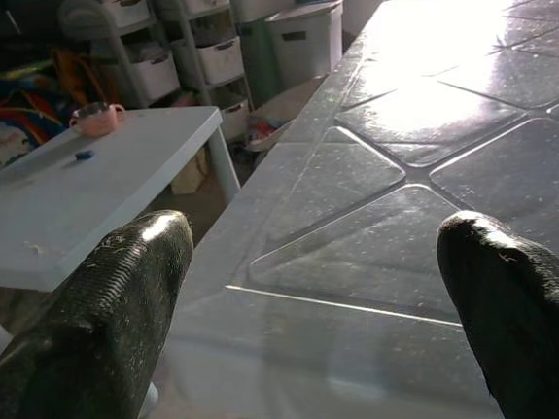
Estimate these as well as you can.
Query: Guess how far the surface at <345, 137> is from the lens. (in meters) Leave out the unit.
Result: 0.282
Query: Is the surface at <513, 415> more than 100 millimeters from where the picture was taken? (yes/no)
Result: No.
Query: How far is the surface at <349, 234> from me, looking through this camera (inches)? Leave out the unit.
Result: 7.5
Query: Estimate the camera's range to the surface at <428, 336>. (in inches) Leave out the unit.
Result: 5.4
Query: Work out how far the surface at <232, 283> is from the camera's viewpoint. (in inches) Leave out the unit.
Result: 6.9
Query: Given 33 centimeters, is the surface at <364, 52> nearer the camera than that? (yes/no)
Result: No.
